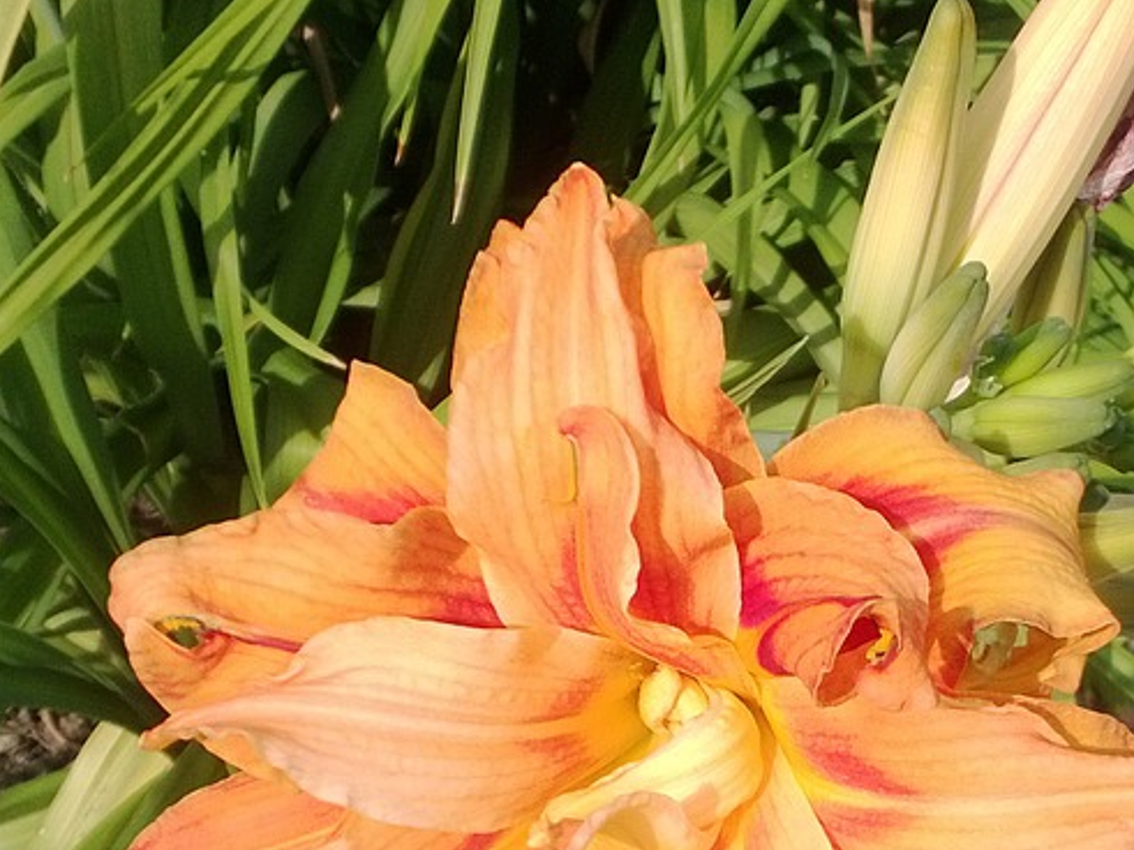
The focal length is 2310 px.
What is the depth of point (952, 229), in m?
0.321
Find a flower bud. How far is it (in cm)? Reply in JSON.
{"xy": [1079, 61], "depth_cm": 31.7}
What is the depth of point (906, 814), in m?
0.273
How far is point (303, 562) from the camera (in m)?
0.283
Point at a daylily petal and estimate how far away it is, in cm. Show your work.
Position in the image: (433, 717)
Edges: (162, 728), (636, 717)
Apparent size = sqrt((636 - 162)^2 + (728 - 717)^2) = 474 px
Physical size ≈ 5.5 cm
Distance = focal length * physical size / apparent size = 2310 * 5.5 / 474 = 26.8 cm
